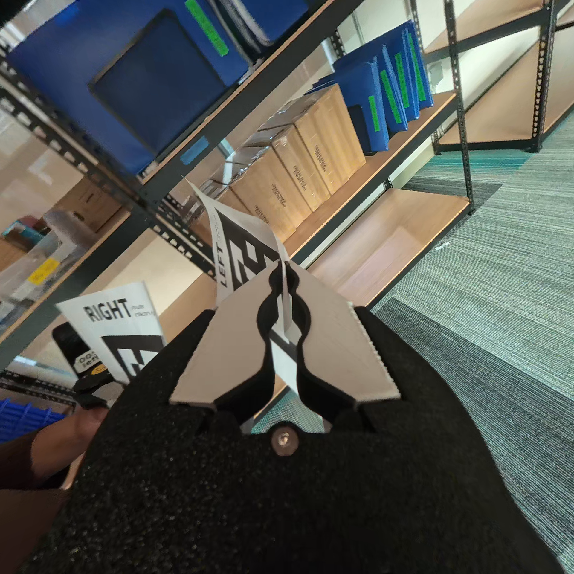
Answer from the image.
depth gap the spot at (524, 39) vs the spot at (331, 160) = 79 cm
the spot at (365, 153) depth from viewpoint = 110 cm
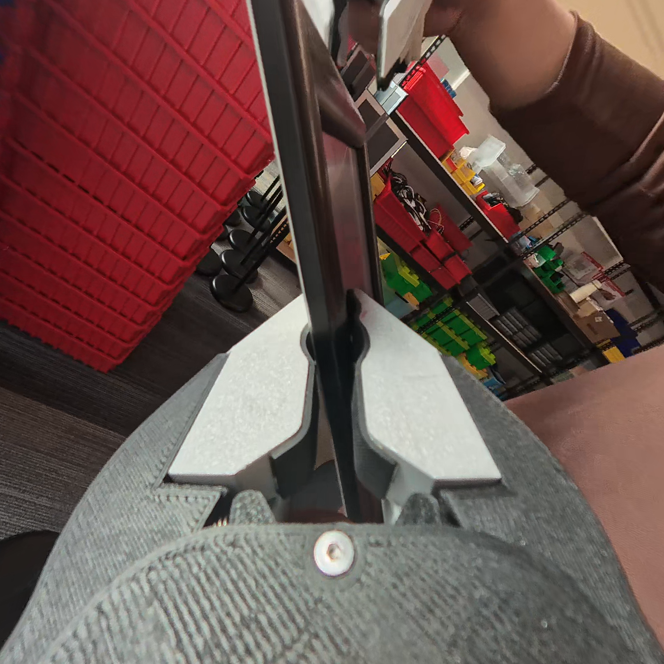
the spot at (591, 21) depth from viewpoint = 195 cm
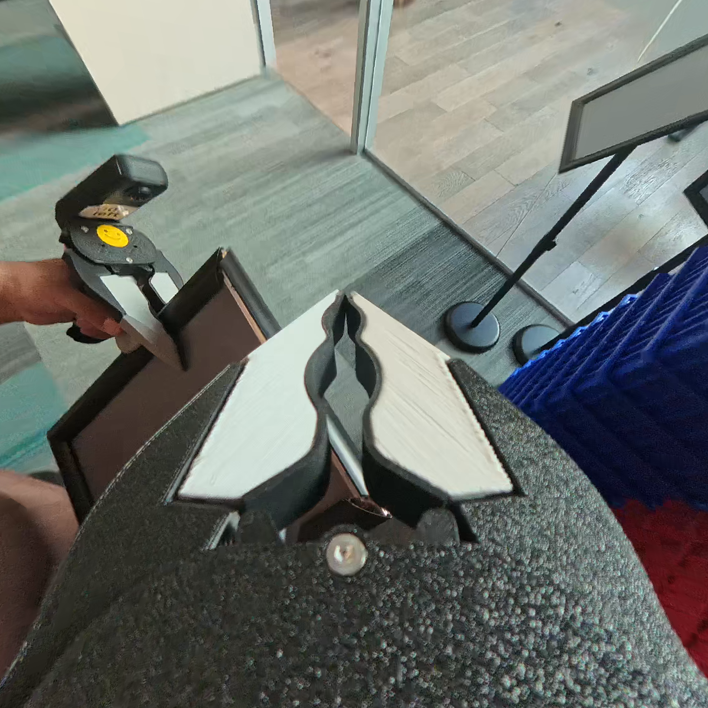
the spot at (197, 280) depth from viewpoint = 29 cm
